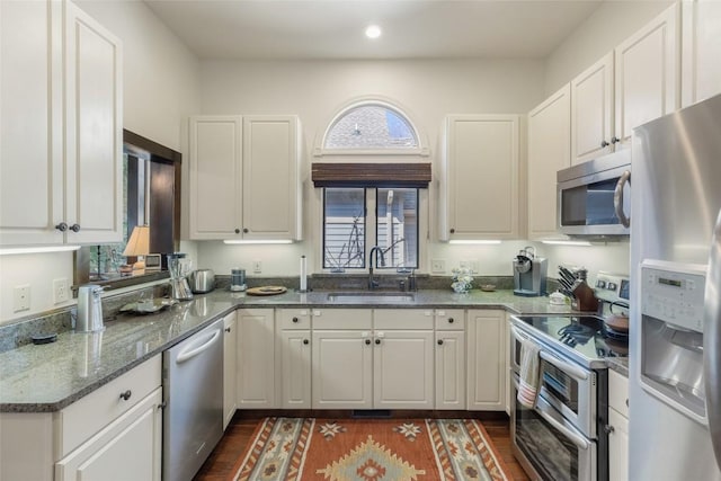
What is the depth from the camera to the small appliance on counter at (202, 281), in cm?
279.5
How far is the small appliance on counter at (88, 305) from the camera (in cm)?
169.5
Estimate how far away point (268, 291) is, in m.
2.832
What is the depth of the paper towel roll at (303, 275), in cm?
291.2
